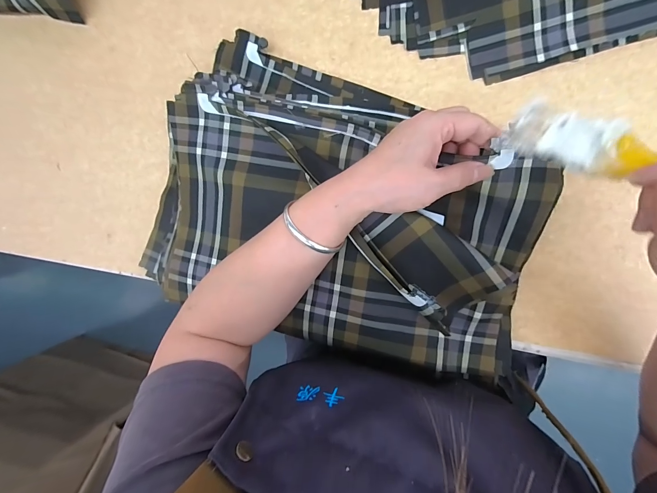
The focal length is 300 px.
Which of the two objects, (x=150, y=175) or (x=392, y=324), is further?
(x=150, y=175)

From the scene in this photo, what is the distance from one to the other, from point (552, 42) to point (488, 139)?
160 millimetres

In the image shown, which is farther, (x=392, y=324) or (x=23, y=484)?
(x=23, y=484)

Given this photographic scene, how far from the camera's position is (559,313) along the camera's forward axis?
309 mm

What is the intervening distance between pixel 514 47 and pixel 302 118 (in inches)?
8.79

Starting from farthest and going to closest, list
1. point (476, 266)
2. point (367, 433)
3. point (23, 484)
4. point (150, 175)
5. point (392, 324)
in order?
point (23, 484) > point (150, 175) > point (392, 324) > point (476, 266) > point (367, 433)

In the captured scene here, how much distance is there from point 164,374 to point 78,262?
0.249 meters

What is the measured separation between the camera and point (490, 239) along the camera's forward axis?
0.282 metres

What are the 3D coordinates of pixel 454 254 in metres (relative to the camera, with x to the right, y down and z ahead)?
(0.111, 0.007, 0.263)

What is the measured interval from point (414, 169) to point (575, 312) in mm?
247

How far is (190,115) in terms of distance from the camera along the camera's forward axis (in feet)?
0.995

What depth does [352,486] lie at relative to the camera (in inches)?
7.17

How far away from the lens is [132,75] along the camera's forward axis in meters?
0.344

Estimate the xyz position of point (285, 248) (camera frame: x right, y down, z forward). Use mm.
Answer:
(-35, 1, 240)

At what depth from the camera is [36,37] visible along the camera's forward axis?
1.138 ft

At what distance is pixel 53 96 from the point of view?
0.362 meters

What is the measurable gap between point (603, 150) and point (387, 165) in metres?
0.123

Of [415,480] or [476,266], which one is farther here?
[476,266]

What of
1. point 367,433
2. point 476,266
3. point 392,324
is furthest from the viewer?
point 392,324

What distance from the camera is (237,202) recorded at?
1.008 ft

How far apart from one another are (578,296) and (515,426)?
153 millimetres

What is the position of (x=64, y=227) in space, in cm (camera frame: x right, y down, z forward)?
(-32.7, -2.4, 37.0)

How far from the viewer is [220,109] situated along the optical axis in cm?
29.5
